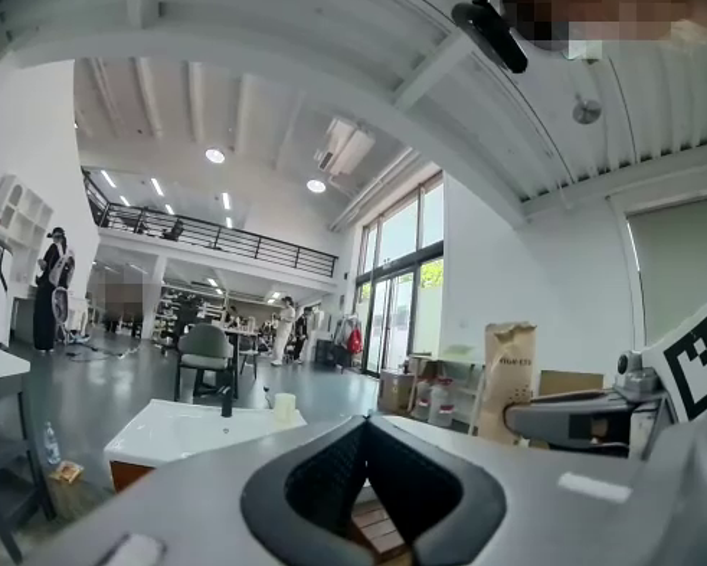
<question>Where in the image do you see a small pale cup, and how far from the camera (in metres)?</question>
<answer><285, 408>, 0.7 m</answer>
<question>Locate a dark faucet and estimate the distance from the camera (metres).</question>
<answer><226, 402>, 0.7 m</answer>
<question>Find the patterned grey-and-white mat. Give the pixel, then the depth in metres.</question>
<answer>I can't find the patterned grey-and-white mat in this picture.</answer>
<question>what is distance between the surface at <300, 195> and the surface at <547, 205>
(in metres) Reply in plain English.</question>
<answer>The Euclidean distance from the surface at <300, 195> to the surface at <547, 205> measures 7.2 m.</answer>
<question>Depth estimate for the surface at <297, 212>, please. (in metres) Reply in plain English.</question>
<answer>In this image, the depth of the surface at <297, 212> is roughly 7.4 m.</answer>
